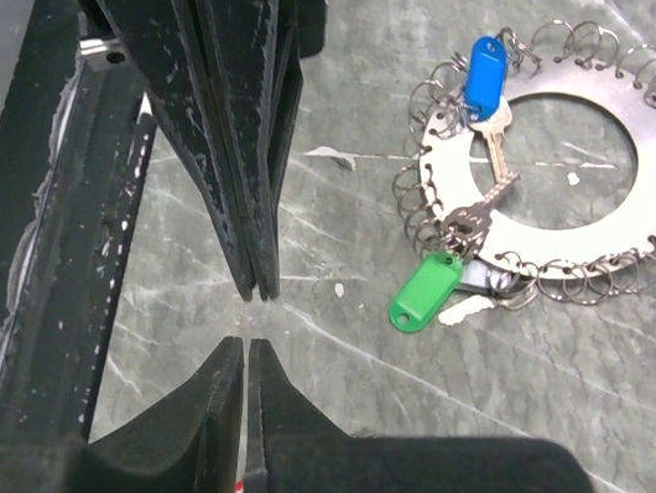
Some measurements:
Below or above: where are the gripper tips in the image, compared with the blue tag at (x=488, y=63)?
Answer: below
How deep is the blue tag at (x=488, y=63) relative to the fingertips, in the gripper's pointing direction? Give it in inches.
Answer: approx. 8.3 inches
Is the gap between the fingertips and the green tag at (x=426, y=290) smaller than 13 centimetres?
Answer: no
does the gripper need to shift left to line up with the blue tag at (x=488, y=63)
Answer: no
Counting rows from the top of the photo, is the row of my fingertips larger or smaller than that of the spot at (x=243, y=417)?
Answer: smaller
